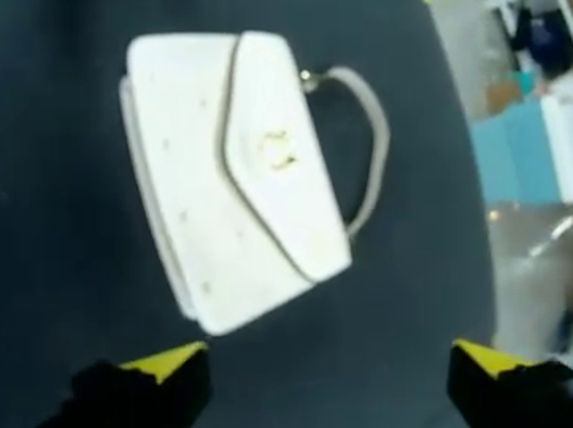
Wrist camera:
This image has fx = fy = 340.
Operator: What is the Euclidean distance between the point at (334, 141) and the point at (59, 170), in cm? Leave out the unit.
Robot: 24.9
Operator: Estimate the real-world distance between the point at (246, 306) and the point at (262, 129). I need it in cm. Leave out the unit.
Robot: 12.0
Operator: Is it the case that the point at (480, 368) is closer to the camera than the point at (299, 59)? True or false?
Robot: true
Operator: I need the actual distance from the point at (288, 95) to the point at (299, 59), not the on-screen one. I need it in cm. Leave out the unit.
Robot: 10.0
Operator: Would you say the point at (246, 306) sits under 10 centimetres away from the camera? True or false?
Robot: false
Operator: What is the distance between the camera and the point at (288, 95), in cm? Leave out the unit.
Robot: 24.1
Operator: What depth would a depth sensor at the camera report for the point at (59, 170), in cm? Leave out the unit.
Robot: 21.2
